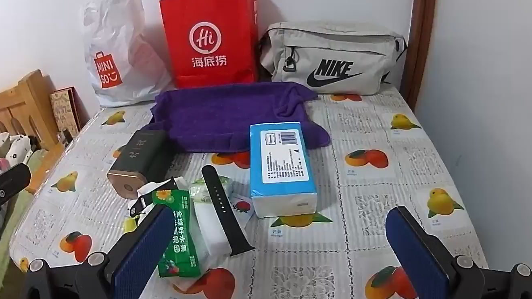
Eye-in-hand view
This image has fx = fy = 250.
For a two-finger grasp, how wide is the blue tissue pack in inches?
3.4 inches

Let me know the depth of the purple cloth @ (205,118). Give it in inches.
21.8 inches

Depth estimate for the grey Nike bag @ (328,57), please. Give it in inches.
22.9 inches

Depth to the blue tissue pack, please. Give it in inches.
13.0 inches

